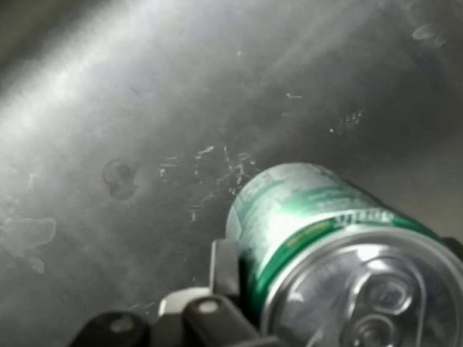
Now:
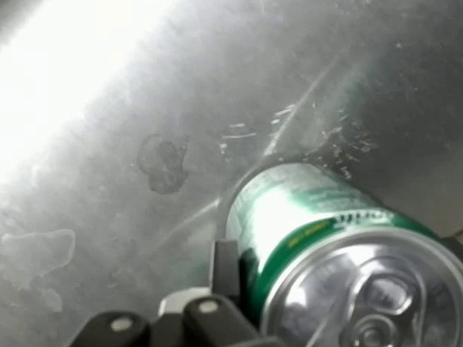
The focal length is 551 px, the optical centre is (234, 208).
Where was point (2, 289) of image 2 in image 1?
[3, 255]
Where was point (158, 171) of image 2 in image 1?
[116, 183]
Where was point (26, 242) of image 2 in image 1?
[21, 225]
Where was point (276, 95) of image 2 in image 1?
[200, 140]
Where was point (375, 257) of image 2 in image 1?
moved
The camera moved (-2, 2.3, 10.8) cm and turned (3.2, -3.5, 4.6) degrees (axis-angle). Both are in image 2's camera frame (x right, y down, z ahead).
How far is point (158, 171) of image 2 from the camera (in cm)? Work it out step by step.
In image 1: (116, 183)
Lens distortion: small
Corrected for the turn = (116, 183) rotated by (-3.2, 3.5, -4.6) degrees = (150, 222)
Parallax in y = 222 - 171 = 51 px
Pixels from centre = 222 - 208 = 14 px
Depth = (focal length * move down - pixels from centre * move ahead) / parallax = (551 * 2.3 - 14 * 10.8) / 51 = (1267.3 - 151.2) / 51 = 1116.1 / 51 = 21.9 cm
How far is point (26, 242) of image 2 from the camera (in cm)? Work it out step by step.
In image 1: (21, 225)
Lens distortion: small
Corrected for the turn = (21, 225) rotated by (-3.2, 3.5, -4.6) degrees = (61, 271)
Parallax in x = 61 - 26 = 35 px
Pixels from centre = 61 - 234 = -173 px
Depth = (focal length * move right - pixels from centre * move ahead) / parallax = (551 * (-2) - (-173) * 10.8) / 35 = (-1102 - (-1868.4)) / 35 = 766.4 / 35 = 21.9 cm
